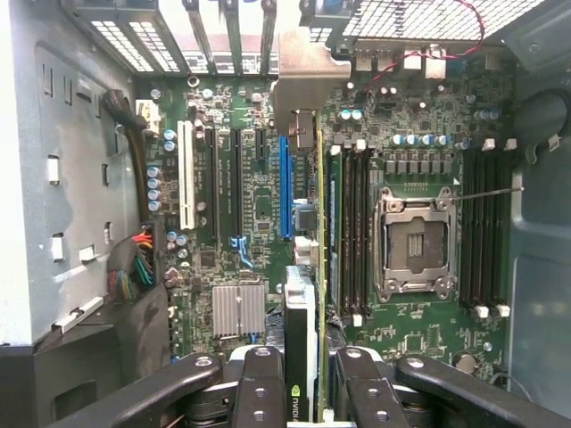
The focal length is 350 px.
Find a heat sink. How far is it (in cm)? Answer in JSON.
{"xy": [238, 310], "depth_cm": 30.0}
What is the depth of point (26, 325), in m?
0.150
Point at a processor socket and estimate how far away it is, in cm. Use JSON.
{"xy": [416, 242], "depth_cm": 31.2}
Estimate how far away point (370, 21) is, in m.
0.237
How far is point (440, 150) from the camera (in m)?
0.309
